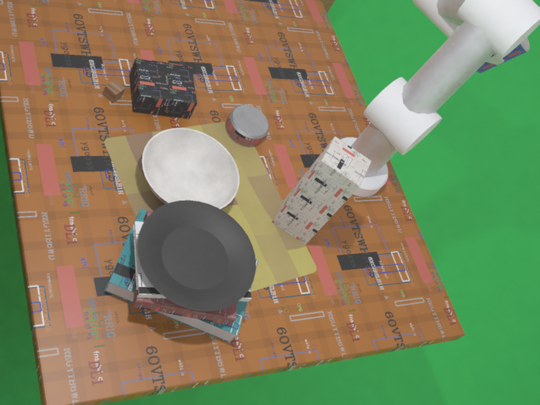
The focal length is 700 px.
- Which is at a greater distance from the camera, the box seen at (162, 88) or pixel (506, 227)?
- Pixel (506, 227).
- Which is at a greater distance from the camera, pixel (480, 230) or the cube seen at (113, 91)?
- Pixel (480, 230).
- Which is at a greater distance from the camera, the can seen at (247, 125) or pixel (174, 211)?
- The can seen at (247, 125).
- Which is at a greater distance from the camera, pixel (244, 240) or pixel (446, 25)?
- Pixel (446, 25).
